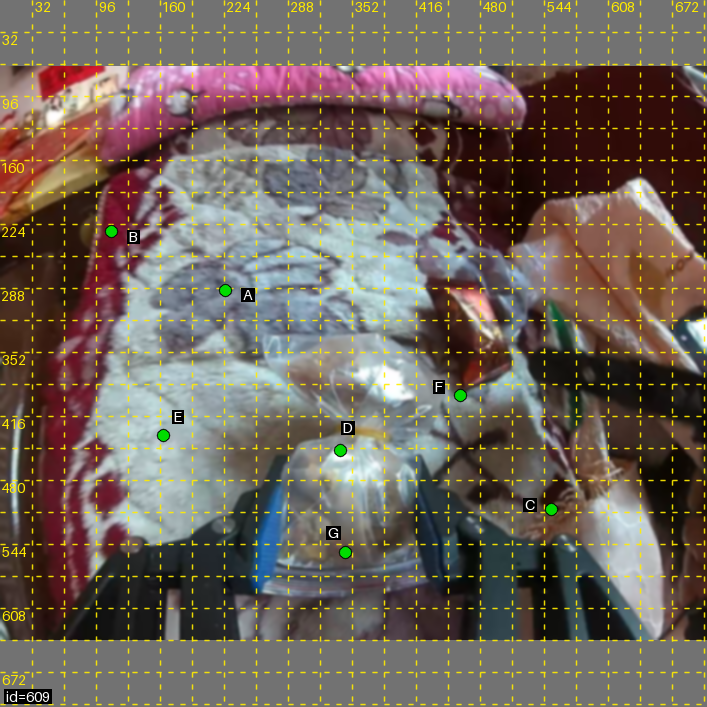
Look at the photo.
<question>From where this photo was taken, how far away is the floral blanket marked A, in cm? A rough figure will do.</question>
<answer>20 centimetres</answer>
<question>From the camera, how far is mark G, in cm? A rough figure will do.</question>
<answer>9 centimetres</answer>
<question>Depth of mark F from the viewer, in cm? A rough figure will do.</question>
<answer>18 centimetres</answer>
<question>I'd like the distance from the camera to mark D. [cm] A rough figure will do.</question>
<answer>10 centimetres</answer>
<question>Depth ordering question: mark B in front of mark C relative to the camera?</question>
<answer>no</answer>
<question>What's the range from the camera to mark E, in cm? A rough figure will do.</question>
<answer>14 centimetres</answer>
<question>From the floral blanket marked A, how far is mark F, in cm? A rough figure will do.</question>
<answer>17 centimetres</answer>
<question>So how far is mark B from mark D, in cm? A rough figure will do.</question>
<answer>31 centimetres</answer>
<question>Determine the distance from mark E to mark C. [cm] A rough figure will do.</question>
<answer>24 centimetres</answer>
